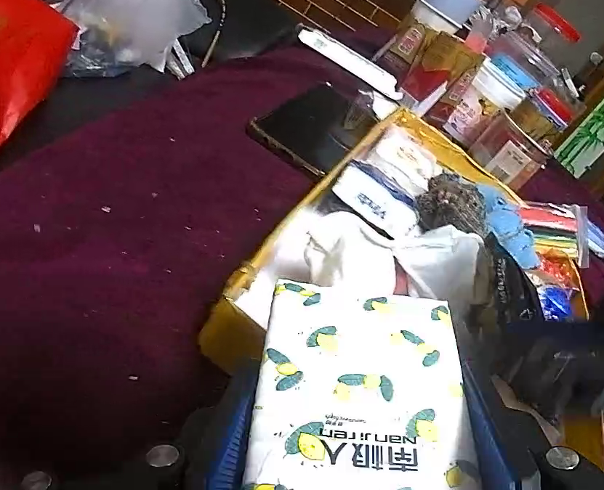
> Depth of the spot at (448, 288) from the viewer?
0.266 m
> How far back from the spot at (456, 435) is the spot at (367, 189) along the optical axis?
0.166 m
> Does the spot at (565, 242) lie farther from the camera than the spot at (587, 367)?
Yes
